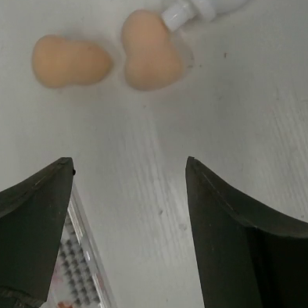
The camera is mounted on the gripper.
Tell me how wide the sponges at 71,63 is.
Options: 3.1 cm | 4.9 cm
3.1 cm
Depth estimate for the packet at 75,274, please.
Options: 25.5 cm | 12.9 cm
25.5 cm
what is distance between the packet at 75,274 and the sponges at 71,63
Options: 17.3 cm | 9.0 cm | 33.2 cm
17.3 cm
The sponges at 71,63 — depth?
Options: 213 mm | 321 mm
213 mm
